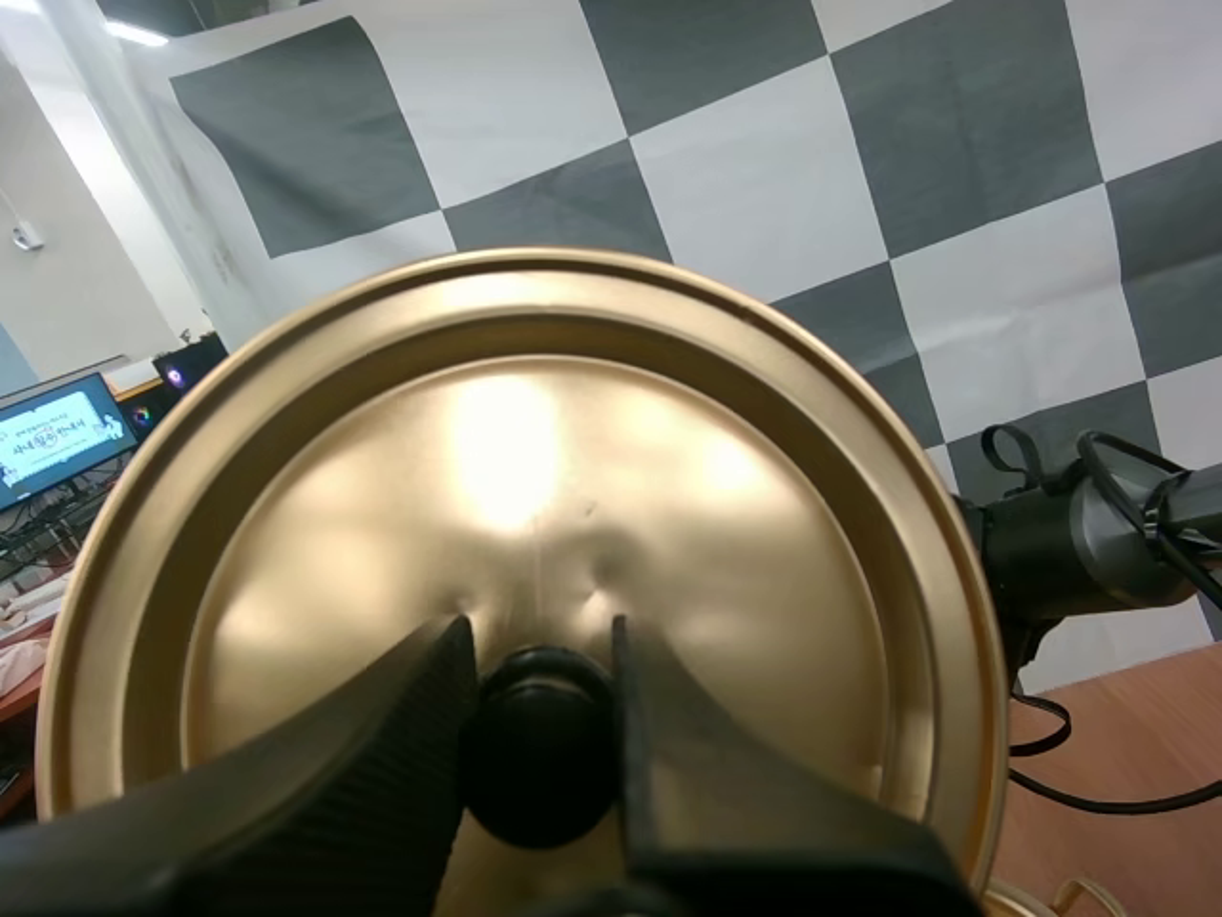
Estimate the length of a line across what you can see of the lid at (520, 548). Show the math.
True size ≈ 16.6 cm
Edges: (102, 515), (984, 586)
Size in pixels = √((984 - 102)² + (586 - 515)²) = 885 px
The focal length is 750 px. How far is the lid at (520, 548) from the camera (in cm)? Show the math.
Depth = focal length × true size / size in pixels = 750 × 16.6 / 885 = 14.1 cm
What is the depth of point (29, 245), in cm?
394.5
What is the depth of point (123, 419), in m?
3.611
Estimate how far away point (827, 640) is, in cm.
14.7
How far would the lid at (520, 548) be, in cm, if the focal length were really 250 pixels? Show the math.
Depth = focal length × true size / size in pixels = 250 × 16.6 / 885 = 4.7 cm
